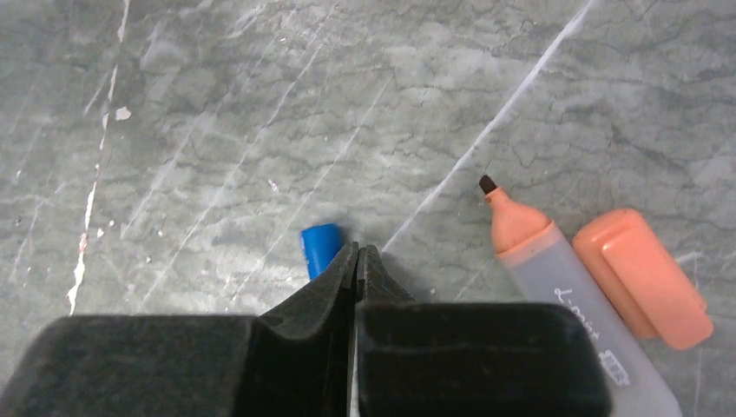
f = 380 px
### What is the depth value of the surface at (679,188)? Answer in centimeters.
Around 12.9 cm.

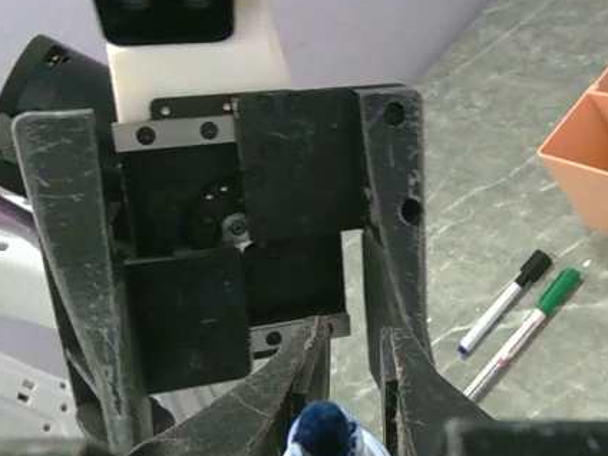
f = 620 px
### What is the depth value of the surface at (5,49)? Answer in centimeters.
Around 65.9 cm.

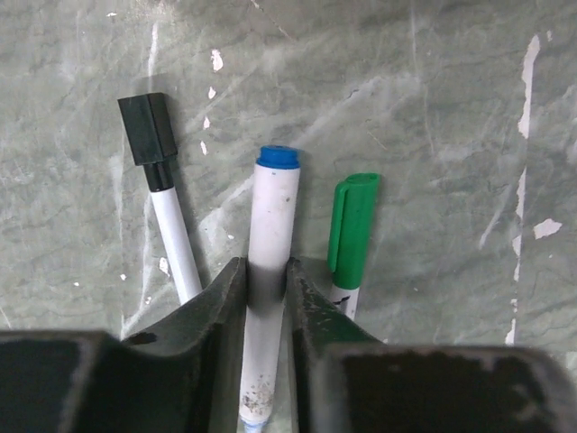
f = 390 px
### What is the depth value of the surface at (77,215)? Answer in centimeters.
Around 15.8 cm.

